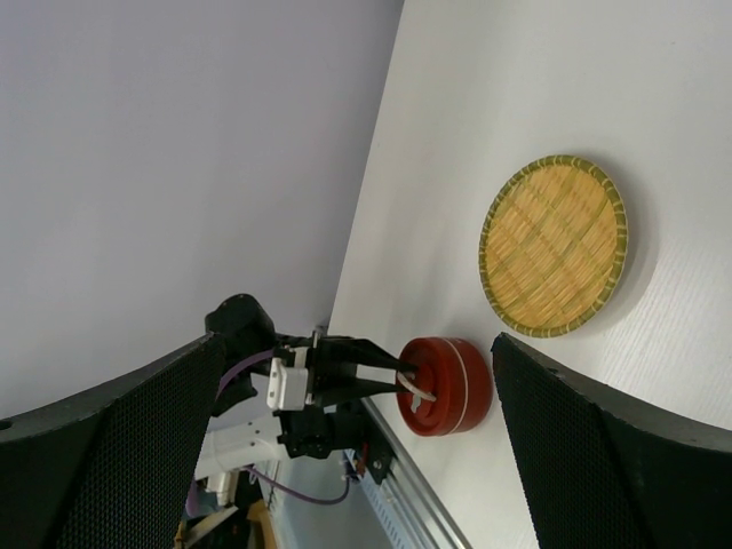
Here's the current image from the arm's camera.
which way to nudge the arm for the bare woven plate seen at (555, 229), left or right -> Right
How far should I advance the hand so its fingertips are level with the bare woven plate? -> Approximately 24.0 cm
